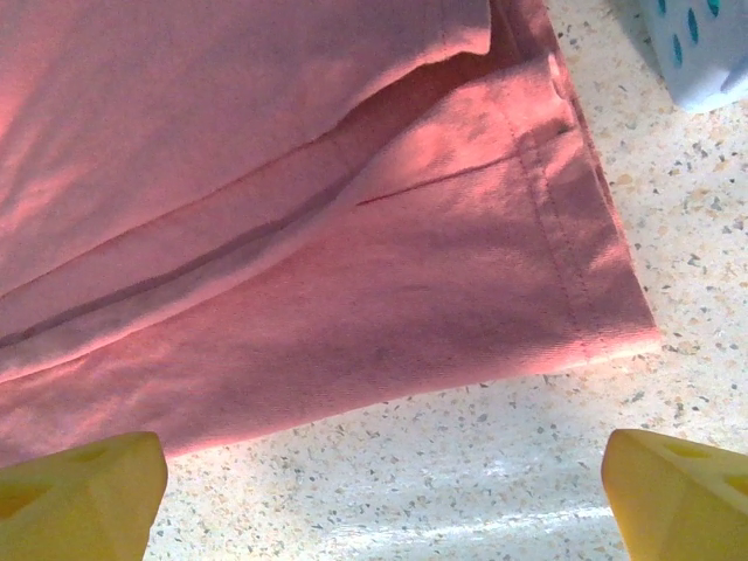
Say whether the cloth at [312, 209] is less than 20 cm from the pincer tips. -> Yes.
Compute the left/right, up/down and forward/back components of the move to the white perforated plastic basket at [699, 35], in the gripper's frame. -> Right by 7.5 cm; up by 7.8 cm; forward by 5.5 cm.
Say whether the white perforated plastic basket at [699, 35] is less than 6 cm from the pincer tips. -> No.
